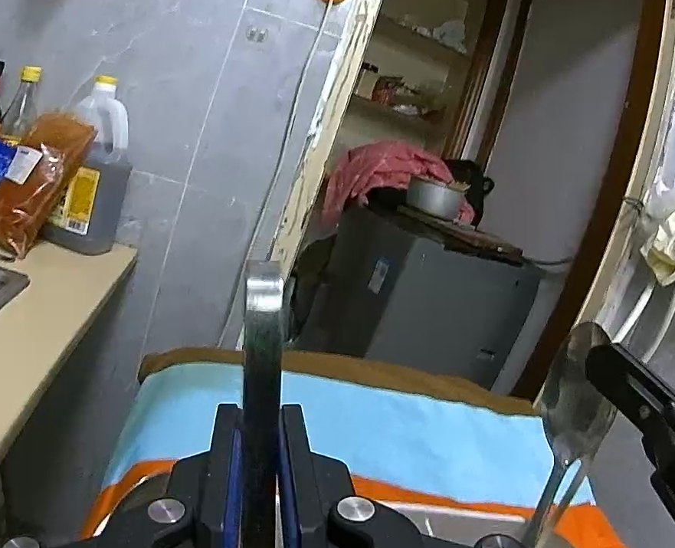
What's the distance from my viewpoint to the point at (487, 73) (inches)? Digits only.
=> 77
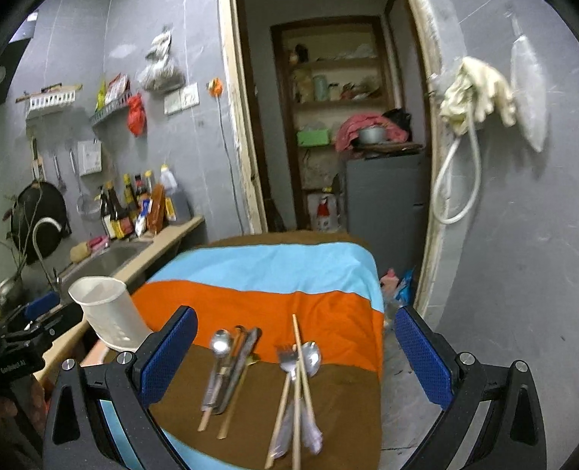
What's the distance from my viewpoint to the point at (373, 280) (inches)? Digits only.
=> 18
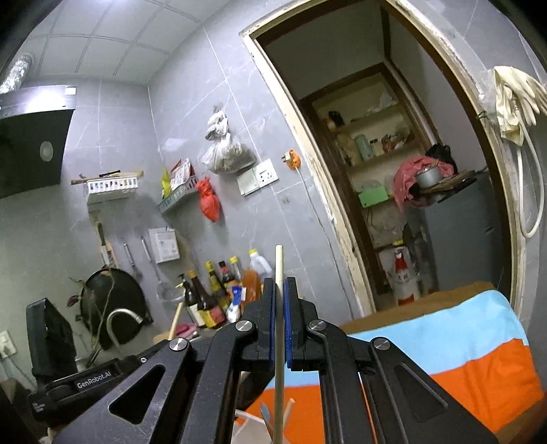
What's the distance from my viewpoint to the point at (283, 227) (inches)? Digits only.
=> 31
